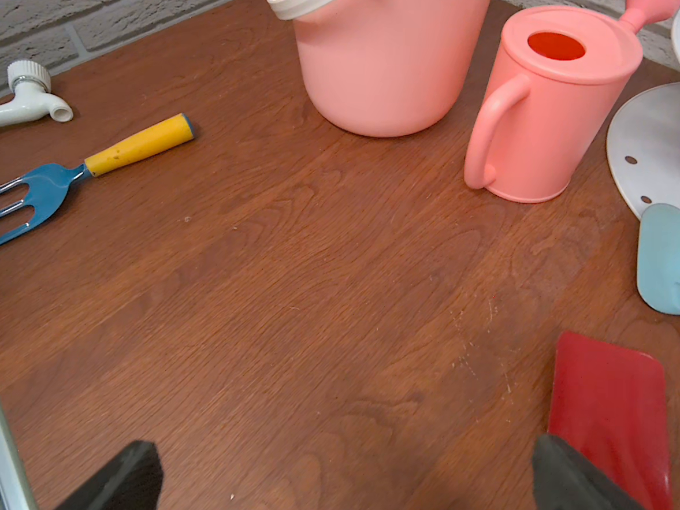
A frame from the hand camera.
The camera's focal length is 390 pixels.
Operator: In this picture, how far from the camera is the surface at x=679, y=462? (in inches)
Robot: 9.2 inches
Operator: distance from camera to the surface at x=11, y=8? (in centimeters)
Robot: 49.0 centimeters
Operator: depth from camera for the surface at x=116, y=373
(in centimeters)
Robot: 27.6 centimeters
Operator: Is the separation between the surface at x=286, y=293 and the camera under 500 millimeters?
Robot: yes
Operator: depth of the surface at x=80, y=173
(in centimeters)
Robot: 37.0 centimeters
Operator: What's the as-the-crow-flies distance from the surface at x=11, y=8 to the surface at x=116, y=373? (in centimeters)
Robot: 49.9 centimeters
